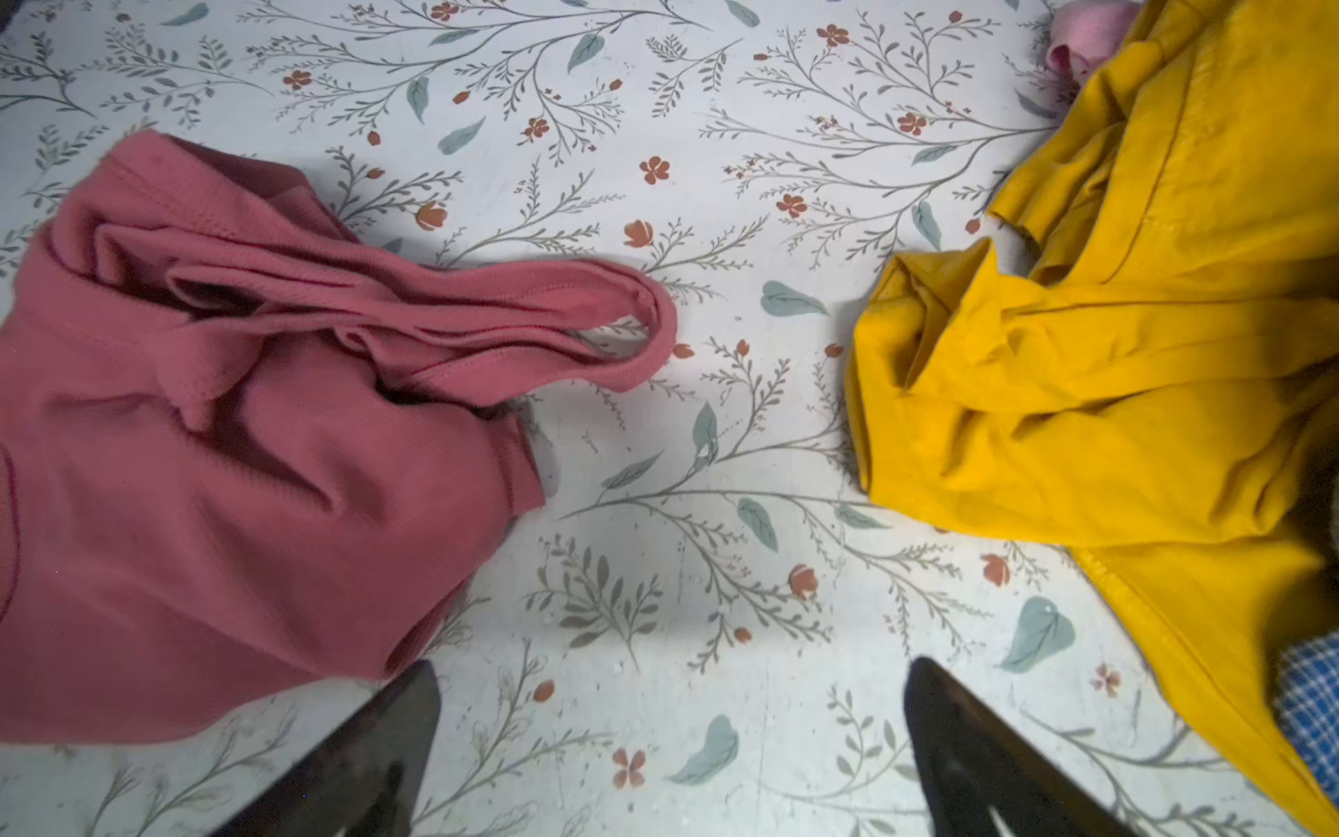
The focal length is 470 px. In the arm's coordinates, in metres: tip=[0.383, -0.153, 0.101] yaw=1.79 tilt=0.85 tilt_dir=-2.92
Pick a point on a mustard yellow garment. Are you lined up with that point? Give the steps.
Mustard yellow garment: pixel (1104, 405)
Spot straight below the gripper: (665, 660)
Error right in the image ~ 0.187 m
Error up in the image ~ 0.091 m
Image right, in the arm's axes = (cos(yaw), sin(yaw)) = (cos(1.79), sin(1.79)) = (-0.217, 0.976)
Image up, in the arm's axes = (-sin(yaw), cos(yaw)) = (-0.976, -0.217)
Move = error right * image right + error up * image up = 0.187 * (-0.217, 0.976) + 0.091 * (-0.976, -0.217) = (-0.129, 0.163) m
Goal = tip + move = (0.383, -0.153) + (-0.129, 0.163) = (0.254, 0.010) m
Distance to move = sqrt((-0.129)**2 + 0.163**2) = 0.208 m
Lined up (within 0.02 m)? 0.208 >= 0.02, so no
